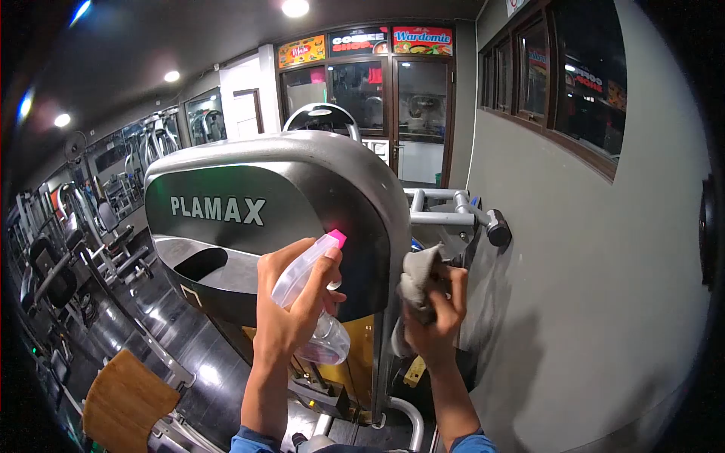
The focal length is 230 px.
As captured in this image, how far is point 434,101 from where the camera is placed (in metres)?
3.50

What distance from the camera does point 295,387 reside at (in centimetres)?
85.0

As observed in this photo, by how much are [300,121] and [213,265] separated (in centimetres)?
152.0

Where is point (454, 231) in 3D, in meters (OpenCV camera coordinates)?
(0.385, -0.003, 0.917)

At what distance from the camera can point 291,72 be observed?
2.25m

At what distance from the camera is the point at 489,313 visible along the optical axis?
95.8cm

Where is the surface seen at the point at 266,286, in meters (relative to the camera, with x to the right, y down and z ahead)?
(-0.082, 0.046, 0.183)

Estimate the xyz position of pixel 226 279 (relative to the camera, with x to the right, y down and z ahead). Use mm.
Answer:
(-197, 69, 291)

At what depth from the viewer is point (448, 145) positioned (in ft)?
7.11

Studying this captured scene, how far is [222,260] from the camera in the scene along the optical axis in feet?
1.08

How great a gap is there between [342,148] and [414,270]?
150mm

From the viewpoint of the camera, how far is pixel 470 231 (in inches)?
34.56

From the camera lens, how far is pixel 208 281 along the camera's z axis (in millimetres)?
289

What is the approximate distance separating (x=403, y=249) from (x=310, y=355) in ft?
0.60

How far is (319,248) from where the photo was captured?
199mm
